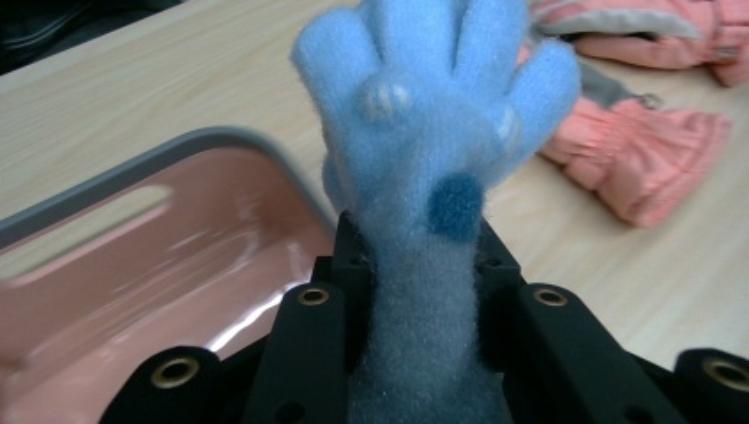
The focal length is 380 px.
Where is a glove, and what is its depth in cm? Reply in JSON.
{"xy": [635, 152], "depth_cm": 23.9}
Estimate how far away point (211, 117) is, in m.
0.297
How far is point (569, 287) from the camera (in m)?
0.244
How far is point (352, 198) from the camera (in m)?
0.093
